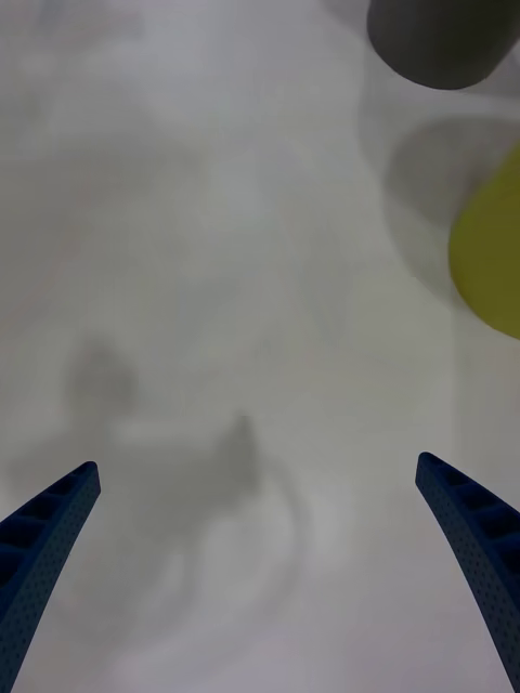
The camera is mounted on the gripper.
Input: Which lies at a shorter distance from the camera: the spot at x=442, y=54 or the spot at x=220, y=326? Return JSON.
Output: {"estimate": "spot at x=220, y=326"}
Input: i need the depth for the spot at x=79, y=164
(Unit: metres) Return JSON.
Output: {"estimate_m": 0.379}
Input: Looking at this photo, what's the depth of the spot at x=326, y=395? (Unit: metres) Return JSON.
Output: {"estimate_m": 0.353}
Input: The spot at x=326, y=395 to the spot at x=220, y=326, how far? (Unit: metres) Return JSON.
Output: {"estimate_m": 0.105}
Input: In this picture, how far from the camera is the spot at x=138, y=342? (Unit: metres) Return JSON.
Output: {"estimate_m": 0.344}
Input: Is the spot at x=502, y=447 out past 0.2 m from the camera? Return JSON.
Output: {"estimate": true}
Input: From the viewpoint of this shot, is the spot at x=377, y=485 under 0.7 m away? Return JSON.
Output: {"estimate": true}
